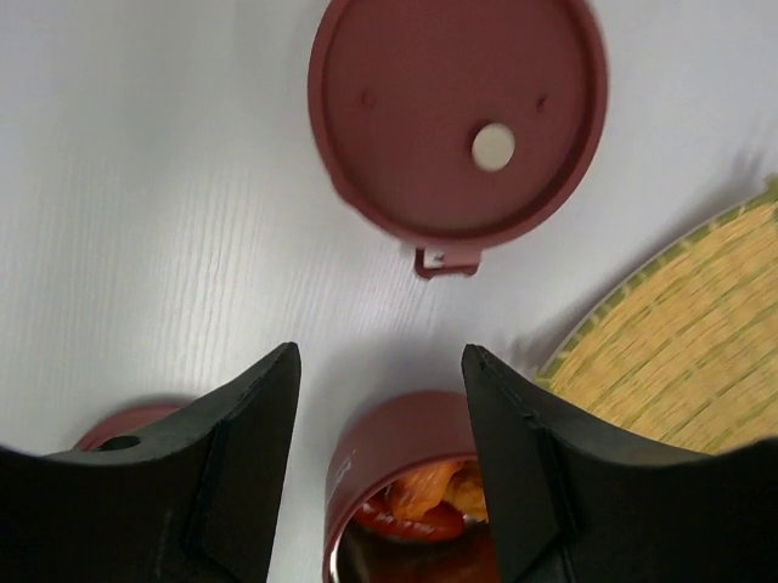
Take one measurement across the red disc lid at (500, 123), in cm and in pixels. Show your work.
Physical size ≈ 14.2 cm
Edges: (313, 123), (602, 123)
Size in pixels = 602 - 313 = 289 px
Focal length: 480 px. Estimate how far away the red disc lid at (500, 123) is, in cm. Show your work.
Distance from the camera = focal length * physical size / size in pixels = 480 * 14.2 / 289 = 23.6 cm
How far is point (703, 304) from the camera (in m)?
0.34
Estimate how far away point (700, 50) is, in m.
0.30
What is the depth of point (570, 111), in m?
0.24
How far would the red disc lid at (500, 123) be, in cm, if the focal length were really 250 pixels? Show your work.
Distance from the camera = focal length * physical size / size in pixels = 250 * 14.2 / 289 = 12.3 cm
